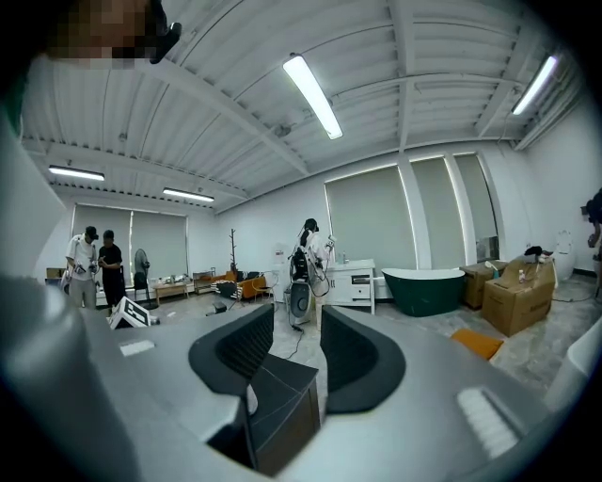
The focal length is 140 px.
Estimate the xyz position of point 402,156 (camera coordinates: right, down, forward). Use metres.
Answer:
(1.924, -1.479, 2.103)

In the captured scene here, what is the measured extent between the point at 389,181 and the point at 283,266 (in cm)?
269.9

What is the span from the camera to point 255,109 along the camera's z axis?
1348 mm

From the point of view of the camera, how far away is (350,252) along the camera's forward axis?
8.553ft

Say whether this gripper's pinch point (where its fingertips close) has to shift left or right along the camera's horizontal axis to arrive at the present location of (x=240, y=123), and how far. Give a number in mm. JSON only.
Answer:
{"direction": "left", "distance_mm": 673}

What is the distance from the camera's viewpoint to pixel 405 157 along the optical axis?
2.064m

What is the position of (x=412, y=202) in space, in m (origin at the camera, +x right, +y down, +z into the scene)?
(1.956, -0.574, 2.035)

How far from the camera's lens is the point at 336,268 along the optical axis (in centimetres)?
214.8

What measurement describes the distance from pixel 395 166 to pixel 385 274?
2020 mm

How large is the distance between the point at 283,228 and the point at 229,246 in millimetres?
2078

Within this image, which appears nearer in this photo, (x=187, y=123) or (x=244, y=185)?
(x=187, y=123)

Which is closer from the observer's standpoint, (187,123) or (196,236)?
(187,123)

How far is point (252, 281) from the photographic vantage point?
10.050ft

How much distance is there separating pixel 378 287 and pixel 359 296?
52.2cm

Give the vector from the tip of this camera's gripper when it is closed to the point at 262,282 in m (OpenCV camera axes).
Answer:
(-0.863, 1.083, 3.217)

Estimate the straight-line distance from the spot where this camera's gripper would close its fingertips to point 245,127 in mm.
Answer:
1996

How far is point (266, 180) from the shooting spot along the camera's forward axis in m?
3.171

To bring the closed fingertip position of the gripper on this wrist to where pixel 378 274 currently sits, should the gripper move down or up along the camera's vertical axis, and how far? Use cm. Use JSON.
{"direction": "down", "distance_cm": 63.8}

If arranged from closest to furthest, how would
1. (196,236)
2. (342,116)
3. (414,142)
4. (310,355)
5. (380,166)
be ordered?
(310,355), (342,116), (414,142), (380,166), (196,236)

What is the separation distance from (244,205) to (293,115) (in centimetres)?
310.4

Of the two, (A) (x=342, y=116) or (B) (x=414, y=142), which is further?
(B) (x=414, y=142)

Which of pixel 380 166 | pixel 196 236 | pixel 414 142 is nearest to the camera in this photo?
pixel 414 142

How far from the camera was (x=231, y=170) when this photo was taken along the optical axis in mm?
2568

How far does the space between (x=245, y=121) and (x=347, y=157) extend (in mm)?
1841

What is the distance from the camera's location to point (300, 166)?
8.088 ft

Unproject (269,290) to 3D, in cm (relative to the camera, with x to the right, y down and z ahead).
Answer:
(-61.5, 114.4, 287.1)

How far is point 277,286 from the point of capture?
9.270ft
